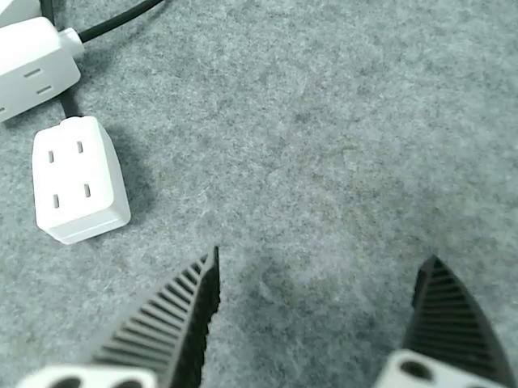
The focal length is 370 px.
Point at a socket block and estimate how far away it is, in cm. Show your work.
Pixel: (28, 65)
Edge pixels: (42, 16), (42, 103)
Size in the image = 103 − 16 = 87 px
Actual size ≈ 3.7 cm
Depth = focal length × actual size ÷ size in the image = 370 × 3.7 ÷ 87 = 15.7 cm
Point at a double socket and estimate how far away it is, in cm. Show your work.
Pixel: (78, 179)
Edge pixels: (60, 123), (89, 237)
Size in the image = √((89 − 60)² + (237 − 123)²) = 118 px
Actual size ≈ 4.7 cm
Depth = focal length × actual size ÷ size in the image = 370 × 4.7 ÷ 118 = 14.7 cm
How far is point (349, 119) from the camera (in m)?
0.165
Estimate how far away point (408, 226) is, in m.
0.155
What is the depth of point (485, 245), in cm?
15.4
